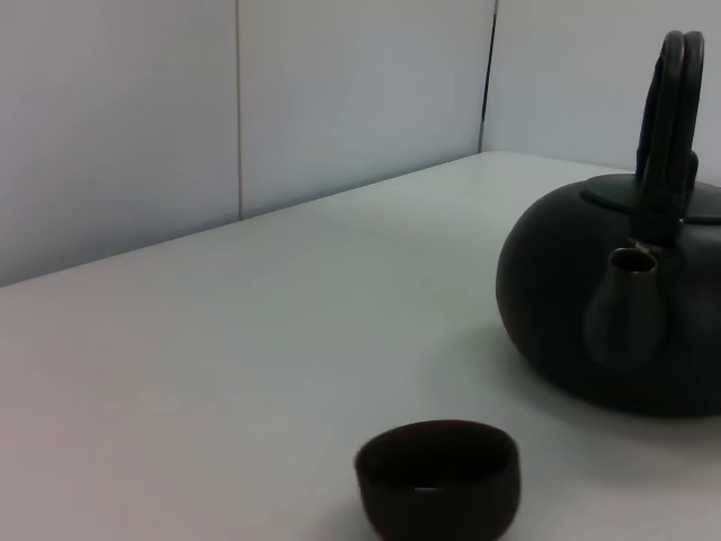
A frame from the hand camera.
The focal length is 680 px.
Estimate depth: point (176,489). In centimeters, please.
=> About 24.2 cm.
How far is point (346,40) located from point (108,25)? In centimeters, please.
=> About 23.9 cm.
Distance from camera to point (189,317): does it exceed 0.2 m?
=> Yes.
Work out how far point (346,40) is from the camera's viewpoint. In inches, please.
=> About 23.9 in.
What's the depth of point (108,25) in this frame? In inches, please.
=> About 16.7 in.
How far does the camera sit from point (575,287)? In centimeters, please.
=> About 27.3 cm.
